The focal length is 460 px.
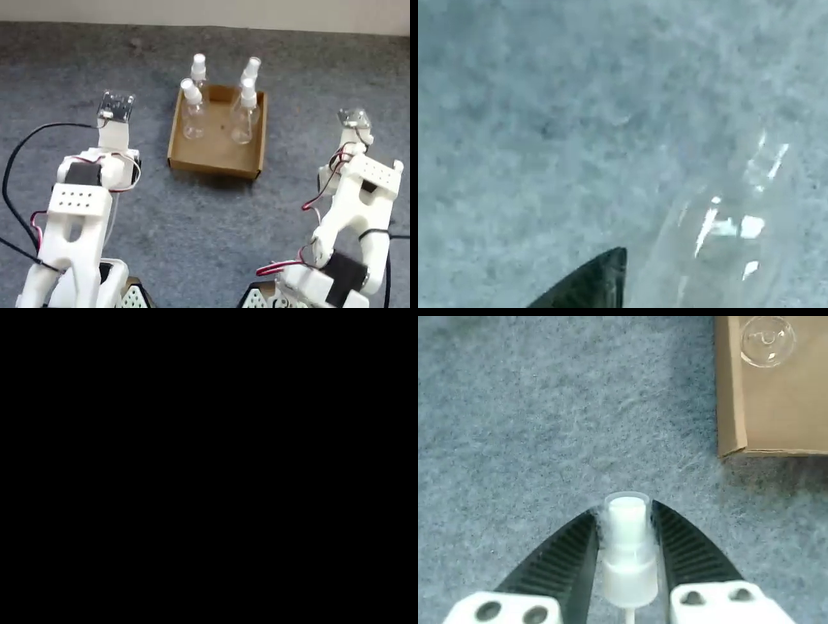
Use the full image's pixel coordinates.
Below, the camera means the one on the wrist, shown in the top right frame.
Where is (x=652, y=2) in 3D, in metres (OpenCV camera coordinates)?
(0.009, -0.046, 0.143)

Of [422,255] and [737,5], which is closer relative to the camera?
[737,5]

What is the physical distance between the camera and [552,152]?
155 millimetres

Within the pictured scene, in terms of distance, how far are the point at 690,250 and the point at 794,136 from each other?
0.174ft

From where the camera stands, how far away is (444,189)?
0.160m

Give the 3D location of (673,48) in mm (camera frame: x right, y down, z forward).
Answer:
(16, -33, 146)

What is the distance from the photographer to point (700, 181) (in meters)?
0.155

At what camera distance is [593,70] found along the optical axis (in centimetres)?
14.9

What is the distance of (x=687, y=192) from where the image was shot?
0.156 m

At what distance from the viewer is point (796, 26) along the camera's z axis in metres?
0.142

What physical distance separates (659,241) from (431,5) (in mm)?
102

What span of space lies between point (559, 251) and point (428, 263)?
0.146ft

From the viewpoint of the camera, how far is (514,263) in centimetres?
16.5

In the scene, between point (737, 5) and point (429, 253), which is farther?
point (429, 253)

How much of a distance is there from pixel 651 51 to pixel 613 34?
0.012 metres

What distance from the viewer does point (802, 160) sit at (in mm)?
152

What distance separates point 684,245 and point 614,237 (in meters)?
0.025

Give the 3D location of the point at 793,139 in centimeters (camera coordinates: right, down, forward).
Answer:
(5.6, -0.5, 15.0)

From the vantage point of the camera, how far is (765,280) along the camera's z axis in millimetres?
162

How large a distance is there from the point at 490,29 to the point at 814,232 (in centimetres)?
12.5
